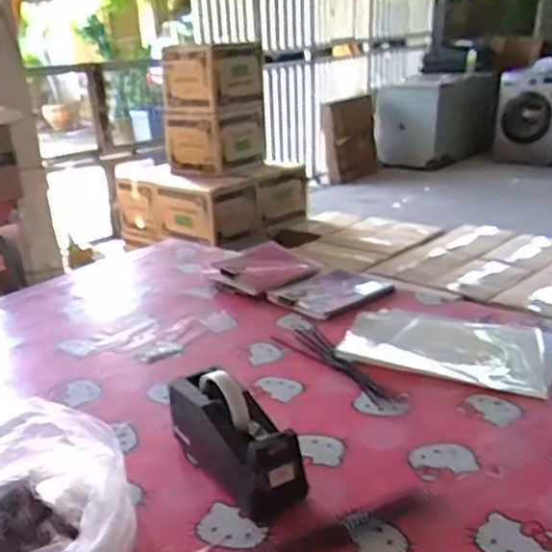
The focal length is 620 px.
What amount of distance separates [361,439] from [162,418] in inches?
11.02

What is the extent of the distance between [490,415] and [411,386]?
4.71 inches

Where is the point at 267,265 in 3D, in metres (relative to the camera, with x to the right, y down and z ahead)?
(-0.022, -0.011, 1.354)

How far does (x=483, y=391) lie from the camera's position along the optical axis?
0.895m

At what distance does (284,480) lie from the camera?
0.639 meters

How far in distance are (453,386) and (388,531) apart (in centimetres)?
33.6

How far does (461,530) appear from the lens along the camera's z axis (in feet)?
2.076

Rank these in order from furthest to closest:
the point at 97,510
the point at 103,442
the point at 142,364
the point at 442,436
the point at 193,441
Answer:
the point at 142,364 → the point at 442,436 → the point at 193,441 → the point at 103,442 → the point at 97,510

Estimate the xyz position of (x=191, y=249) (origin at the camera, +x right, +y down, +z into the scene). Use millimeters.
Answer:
(-220, -56, 1610)

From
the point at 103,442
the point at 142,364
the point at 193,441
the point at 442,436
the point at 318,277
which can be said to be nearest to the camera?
the point at 103,442

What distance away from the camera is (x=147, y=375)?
0.973 metres

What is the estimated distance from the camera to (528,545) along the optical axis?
61.0 cm

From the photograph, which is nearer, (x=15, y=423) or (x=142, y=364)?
(x=15, y=423)

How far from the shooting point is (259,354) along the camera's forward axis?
1.032 metres

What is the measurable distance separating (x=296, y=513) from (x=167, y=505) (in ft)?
0.497

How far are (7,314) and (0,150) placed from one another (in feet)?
3.741

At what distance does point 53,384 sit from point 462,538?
654mm

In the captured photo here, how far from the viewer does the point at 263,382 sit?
93.8cm

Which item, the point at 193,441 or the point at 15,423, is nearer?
the point at 15,423

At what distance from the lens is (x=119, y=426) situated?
83.2cm

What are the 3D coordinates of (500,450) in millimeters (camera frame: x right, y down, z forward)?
(277, 221, 763)

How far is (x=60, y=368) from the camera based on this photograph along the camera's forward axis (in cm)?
99.9

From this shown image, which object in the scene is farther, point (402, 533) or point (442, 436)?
point (442, 436)
